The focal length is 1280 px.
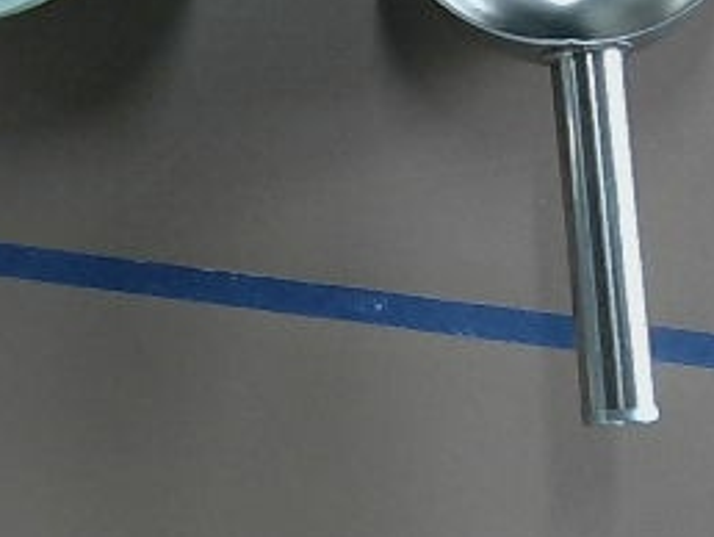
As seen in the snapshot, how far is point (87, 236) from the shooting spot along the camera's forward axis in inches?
14.92

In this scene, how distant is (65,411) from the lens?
38.1cm

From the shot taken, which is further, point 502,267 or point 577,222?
point 502,267

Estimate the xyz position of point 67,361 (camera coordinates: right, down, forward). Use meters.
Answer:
(-0.084, 0.027, 0.380)

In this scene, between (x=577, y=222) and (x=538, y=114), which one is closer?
(x=577, y=222)

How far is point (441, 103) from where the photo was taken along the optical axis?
1.211ft

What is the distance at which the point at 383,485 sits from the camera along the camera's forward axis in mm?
373

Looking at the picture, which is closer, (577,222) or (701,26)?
(577,222)

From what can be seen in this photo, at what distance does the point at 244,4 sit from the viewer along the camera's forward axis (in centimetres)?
37.3

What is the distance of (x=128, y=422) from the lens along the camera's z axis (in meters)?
0.38

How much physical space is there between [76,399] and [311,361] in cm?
7.0

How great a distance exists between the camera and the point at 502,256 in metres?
0.37

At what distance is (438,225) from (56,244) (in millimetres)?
112

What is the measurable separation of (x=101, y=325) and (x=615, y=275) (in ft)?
0.51

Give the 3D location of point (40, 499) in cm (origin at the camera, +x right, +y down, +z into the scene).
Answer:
(-9.2, 6.8, 38.2)

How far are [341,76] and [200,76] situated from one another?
0.136 feet

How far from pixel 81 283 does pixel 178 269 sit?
0.095 ft

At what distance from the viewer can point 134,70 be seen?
0.38 meters

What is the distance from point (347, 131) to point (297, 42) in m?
0.03

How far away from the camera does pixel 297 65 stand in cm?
37.2

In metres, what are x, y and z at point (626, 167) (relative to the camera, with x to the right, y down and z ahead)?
(0.068, -0.025, 0.319)
